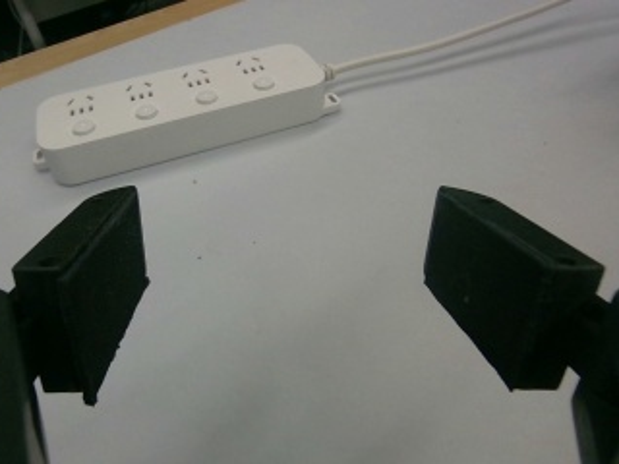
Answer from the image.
Give me a length estimate for the strip at [180, 107]. Tell me briefly.
=> The object referred to as the strip at [180, 107] is roughly 19.7 cm long.
How far away from the viewer does the strip at [180, 107] sit? Tell me briefly.
=> The camera is separated from the strip at [180, 107] by 28.6 cm.
